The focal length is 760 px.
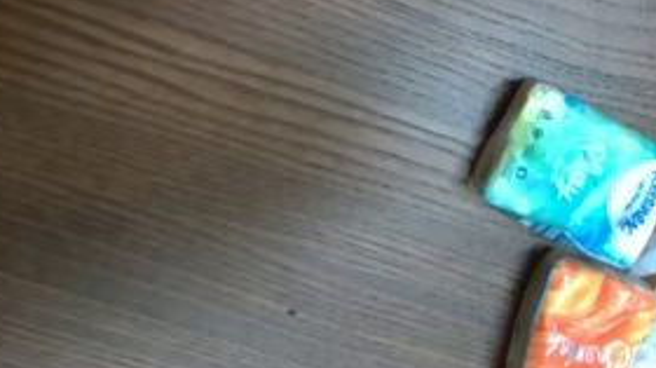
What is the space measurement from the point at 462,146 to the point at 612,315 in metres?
0.095

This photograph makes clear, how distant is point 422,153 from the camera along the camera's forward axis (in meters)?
0.319

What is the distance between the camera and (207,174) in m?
0.319

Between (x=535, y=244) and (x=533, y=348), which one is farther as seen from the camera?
(x=535, y=244)

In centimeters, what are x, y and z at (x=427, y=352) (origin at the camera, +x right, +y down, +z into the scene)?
(4.5, 7.5, 33.4)

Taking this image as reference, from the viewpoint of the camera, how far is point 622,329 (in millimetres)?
304

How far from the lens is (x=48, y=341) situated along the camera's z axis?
13.01 inches

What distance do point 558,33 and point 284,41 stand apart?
11.4cm

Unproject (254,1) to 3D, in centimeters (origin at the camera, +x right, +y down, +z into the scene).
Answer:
(-2.7, -7.1, 30.8)

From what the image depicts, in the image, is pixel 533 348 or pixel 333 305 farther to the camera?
pixel 333 305

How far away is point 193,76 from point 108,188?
0.056 meters

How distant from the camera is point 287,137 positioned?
1.041 feet

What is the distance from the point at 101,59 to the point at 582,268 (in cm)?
20.7

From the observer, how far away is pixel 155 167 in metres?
0.319

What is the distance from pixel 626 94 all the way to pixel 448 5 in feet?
0.286

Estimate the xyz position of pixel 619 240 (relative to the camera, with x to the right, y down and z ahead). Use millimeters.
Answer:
(119, 23, 296)

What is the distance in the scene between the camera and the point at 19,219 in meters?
0.322

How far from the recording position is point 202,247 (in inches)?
12.77

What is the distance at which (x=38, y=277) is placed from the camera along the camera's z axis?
32.6 cm

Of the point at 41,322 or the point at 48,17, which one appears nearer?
the point at 48,17

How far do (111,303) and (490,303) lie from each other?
15.9 cm
